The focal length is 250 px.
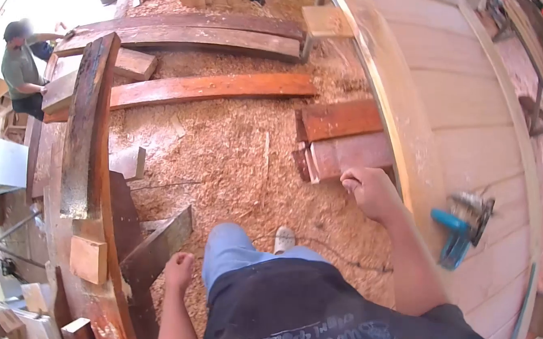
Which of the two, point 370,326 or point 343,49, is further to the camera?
point 343,49

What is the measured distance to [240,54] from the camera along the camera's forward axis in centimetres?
158.0

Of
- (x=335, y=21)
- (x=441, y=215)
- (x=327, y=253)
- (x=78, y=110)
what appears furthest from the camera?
(x=327, y=253)

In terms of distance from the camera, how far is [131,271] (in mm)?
689

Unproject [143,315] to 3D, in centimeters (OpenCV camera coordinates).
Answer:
(-48.8, 56.0, 74.1)

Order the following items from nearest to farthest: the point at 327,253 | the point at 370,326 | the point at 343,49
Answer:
the point at 370,326
the point at 327,253
the point at 343,49

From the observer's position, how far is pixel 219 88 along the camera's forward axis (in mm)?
1467

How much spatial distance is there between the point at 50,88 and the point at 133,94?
81.2 centimetres

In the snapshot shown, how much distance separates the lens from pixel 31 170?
194.1 cm

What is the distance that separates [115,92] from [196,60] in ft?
2.00

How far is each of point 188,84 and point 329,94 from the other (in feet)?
2.91

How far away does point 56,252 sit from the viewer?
2.200ft

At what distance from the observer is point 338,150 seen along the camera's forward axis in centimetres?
107.9

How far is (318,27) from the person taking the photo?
75.9cm

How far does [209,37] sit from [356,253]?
1683 mm

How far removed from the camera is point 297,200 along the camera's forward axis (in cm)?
144.3

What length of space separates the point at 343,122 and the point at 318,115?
117mm

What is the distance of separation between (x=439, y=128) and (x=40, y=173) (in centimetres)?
355.7

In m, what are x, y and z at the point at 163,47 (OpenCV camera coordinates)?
(-0.739, -0.871, 1.485)

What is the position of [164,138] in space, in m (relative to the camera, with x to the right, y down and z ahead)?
(-0.692, -0.207, 1.503)

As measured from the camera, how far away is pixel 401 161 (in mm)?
643

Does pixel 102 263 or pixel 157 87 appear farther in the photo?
pixel 157 87

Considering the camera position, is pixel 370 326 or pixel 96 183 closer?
pixel 370 326
